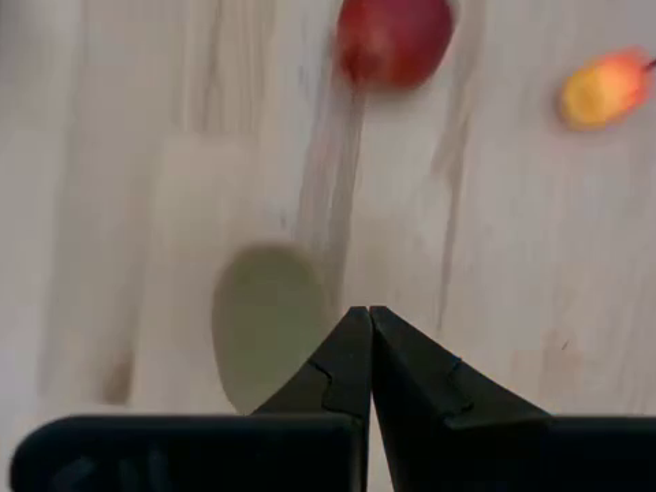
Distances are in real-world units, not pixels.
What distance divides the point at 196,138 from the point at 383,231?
0.099 metres

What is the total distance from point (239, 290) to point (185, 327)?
0.032 m

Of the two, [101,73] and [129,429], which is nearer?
[129,429]

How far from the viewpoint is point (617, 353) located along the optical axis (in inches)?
7.81

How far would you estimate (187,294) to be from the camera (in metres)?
0.209

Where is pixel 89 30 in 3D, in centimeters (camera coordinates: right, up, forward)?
(-11.6, 10.4, 21.0)

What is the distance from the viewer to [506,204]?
0.200 metres

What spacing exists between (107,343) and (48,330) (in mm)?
31

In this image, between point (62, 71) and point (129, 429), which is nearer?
point (129, 429)

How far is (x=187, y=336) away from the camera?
0.688ft

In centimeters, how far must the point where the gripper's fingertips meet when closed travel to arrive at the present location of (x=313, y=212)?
10.3

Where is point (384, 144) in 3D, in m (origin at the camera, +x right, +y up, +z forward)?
(0.026, 0.047, 0.203)

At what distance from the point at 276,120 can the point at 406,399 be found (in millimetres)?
163

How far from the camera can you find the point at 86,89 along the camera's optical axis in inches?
8.30

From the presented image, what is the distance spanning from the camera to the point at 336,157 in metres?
0.204

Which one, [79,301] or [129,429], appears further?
[79,301]

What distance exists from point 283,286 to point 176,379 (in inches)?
2.71

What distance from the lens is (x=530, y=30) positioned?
19.8 cm

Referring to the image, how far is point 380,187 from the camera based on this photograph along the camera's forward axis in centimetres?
20.3

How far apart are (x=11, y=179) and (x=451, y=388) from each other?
236mm

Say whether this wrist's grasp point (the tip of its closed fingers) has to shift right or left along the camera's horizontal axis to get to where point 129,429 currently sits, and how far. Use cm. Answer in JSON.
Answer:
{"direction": "left", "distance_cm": 2.5}

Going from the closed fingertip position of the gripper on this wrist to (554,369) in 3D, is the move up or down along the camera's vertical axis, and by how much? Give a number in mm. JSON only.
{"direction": "down", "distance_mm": 37}

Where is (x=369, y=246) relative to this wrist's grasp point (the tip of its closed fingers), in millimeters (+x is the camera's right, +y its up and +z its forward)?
(10, 19, 95)

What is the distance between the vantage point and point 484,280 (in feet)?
0.660

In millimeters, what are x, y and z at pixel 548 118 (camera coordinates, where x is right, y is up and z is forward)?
(99, 57, 199)
